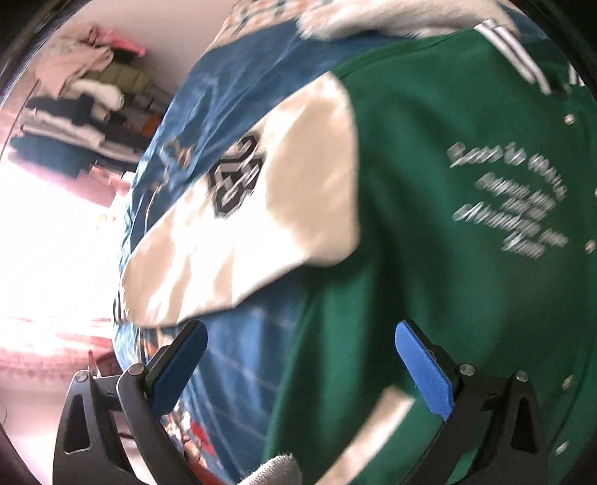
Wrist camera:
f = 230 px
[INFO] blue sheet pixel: (231, 101)
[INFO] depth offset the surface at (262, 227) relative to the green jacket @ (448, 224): 0.071 m.
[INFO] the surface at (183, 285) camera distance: 0.266 m.
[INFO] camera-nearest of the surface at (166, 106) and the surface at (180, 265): The surface at (180, 265).
